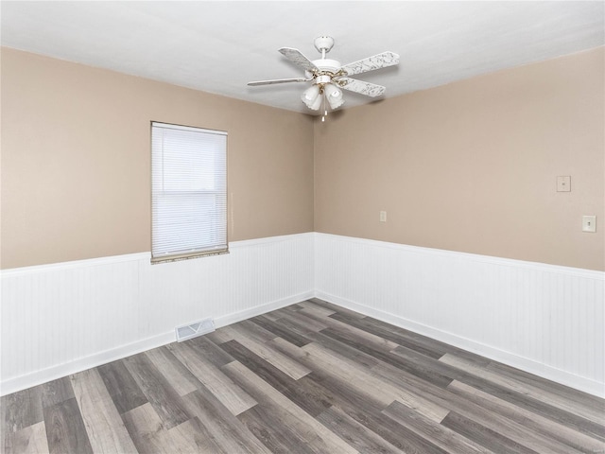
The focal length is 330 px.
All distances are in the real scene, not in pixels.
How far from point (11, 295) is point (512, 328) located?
412 cm

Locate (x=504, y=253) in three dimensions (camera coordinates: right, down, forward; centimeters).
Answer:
(181, 24, 300)

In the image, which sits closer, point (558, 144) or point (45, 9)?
point (45, 9)

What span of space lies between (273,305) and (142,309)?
63.4 inches

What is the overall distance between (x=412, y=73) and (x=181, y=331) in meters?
3.34

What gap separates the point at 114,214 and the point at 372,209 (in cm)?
275

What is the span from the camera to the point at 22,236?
2.59 m

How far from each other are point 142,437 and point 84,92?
106 inches

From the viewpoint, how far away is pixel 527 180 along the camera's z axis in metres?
2.83

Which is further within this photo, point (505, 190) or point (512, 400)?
point (505, 190)

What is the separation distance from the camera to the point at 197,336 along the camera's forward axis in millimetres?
3512

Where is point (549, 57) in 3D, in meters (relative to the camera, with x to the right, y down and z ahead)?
(1.95, -1.34, 2.63)

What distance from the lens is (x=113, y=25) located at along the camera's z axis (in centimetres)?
213

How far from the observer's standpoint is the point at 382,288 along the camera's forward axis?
13.0 feet

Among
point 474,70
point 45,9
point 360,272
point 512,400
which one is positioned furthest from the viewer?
point 360,272

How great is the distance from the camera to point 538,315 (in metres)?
2.81

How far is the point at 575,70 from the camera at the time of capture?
2561 mm

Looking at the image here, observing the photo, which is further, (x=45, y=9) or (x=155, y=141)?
(x=155, y=141)

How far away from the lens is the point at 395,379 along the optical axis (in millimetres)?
2744

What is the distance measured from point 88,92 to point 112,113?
229mm

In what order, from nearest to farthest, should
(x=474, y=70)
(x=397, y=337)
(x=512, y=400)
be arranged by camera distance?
(x=512, y=400) → (x=474, y=70) → (x=397, y=337)

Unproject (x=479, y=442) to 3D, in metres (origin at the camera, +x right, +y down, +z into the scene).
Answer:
(1.10, 1.33, 2.07)

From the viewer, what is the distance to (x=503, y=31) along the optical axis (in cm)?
222
